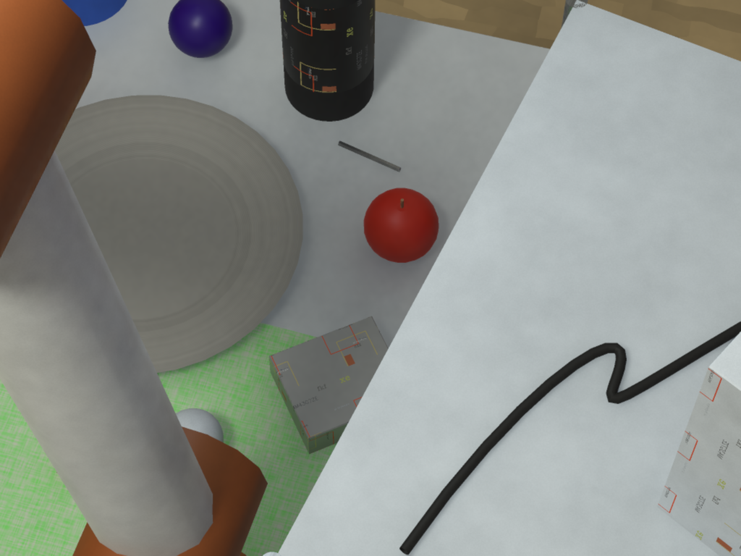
> Tell me which of point (245, 504) and the box near (328, 379) sits nearer to the lens. Reply in plain English.
Point (245, 504) is in front.
> What is the distance between the camera and the plate near (184, 218), in feet? Roughly is fine. Reply in plain English.
Approximately 5 feet.
> Point (415, 416) is how far from the camera, in feet? Roughly is fine. Reply in plain English.
Estimated at 3 feet.
> Of point (283, 103) and point (52, 74), is the latter farther from the camera? Return a boolean.
False
> From the camera, how far is the ball near (200, 27), in feet? Roughly is fine. Reply in plain English.
It's 5 feet away.
> Say which is nearer to the lens: point (395, 234) or point (576, 421). Reply in plain English.
That's point (576, 421).
